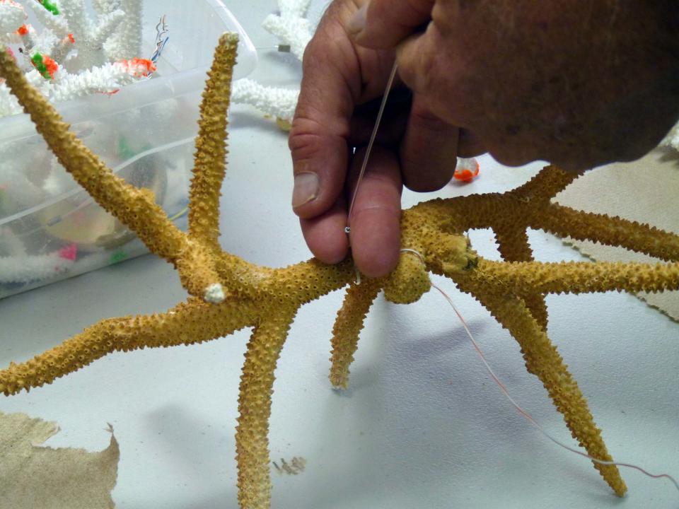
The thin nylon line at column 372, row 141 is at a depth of 43.6 centimeters.
